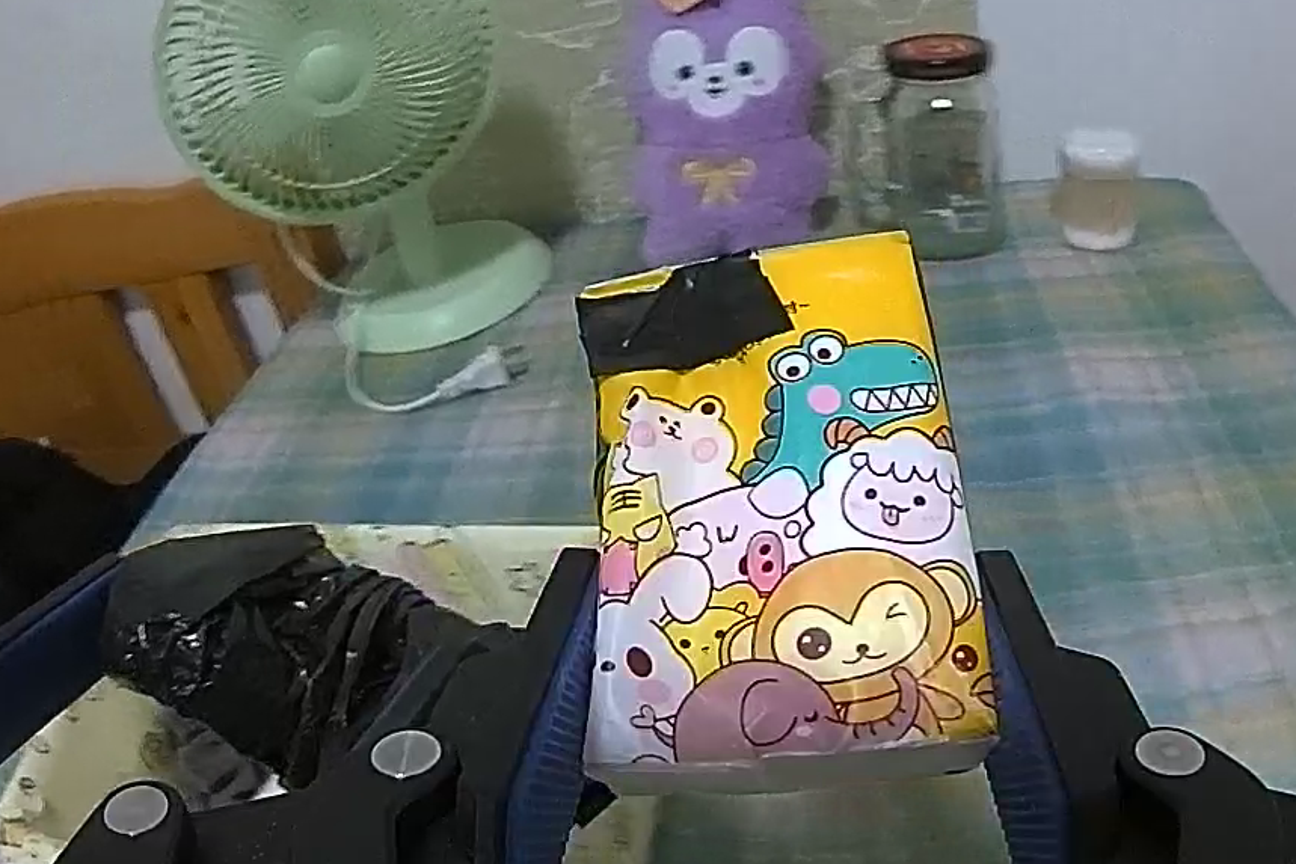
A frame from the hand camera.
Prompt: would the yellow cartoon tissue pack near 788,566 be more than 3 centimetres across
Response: yes

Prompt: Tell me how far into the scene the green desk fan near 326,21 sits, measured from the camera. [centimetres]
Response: around 45.7 centimetres

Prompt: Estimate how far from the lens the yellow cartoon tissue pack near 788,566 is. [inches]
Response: around 4.2 inches

